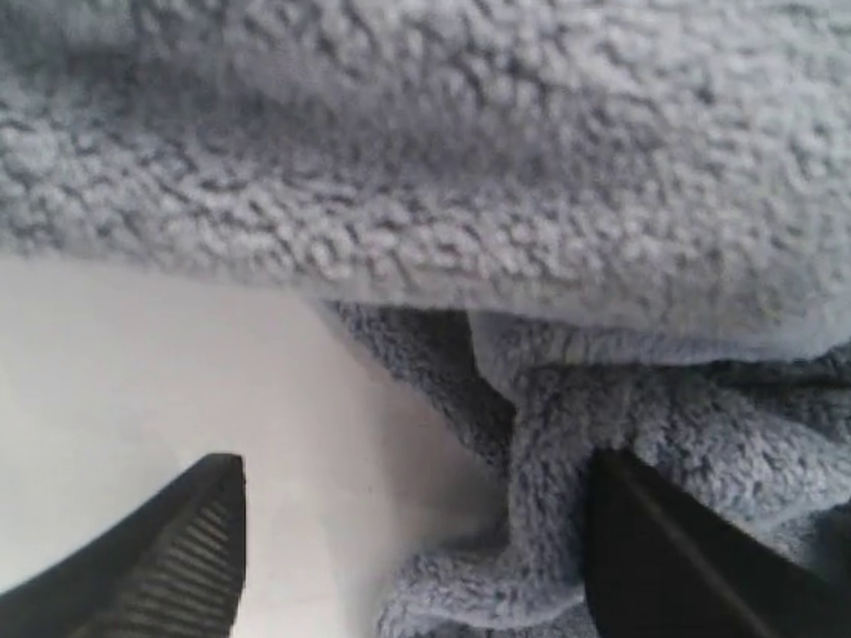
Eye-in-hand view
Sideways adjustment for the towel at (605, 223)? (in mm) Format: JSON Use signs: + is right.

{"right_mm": 17}

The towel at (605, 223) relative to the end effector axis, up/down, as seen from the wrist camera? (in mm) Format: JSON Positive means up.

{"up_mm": 57}

